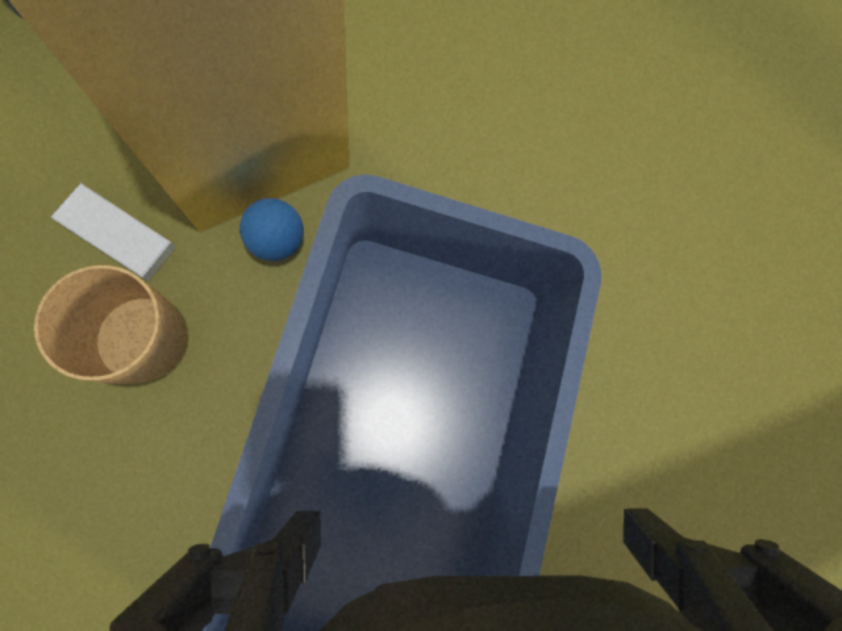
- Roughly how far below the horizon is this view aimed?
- About 77°
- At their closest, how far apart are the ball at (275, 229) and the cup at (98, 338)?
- About 4.3 centimetres
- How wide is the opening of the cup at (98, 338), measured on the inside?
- About 4.4 centimetres
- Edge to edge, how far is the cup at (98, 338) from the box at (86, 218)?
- About 0.8 centimetres
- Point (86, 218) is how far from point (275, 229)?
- About 9.5 centimetres
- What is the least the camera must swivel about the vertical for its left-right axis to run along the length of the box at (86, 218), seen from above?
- About 33°
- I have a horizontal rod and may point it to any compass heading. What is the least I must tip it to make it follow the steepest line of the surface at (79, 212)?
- About 0°
